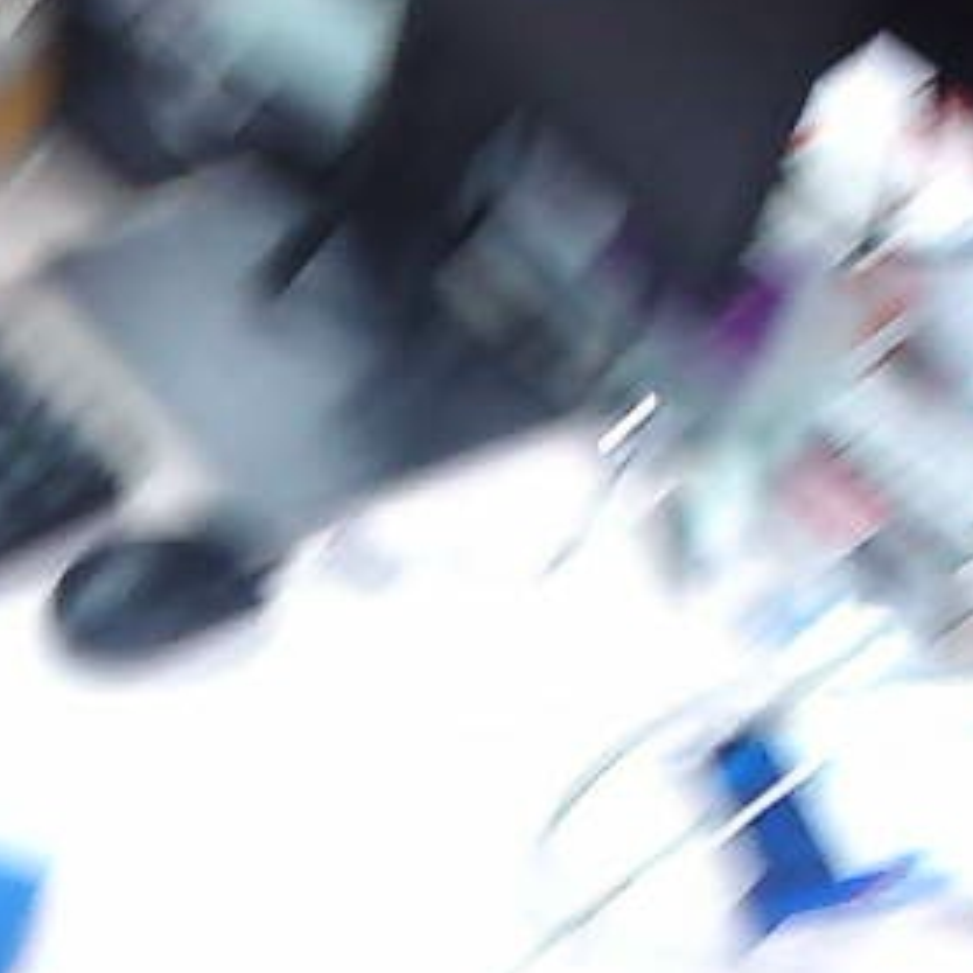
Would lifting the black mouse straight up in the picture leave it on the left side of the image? yes
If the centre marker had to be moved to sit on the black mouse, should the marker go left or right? left
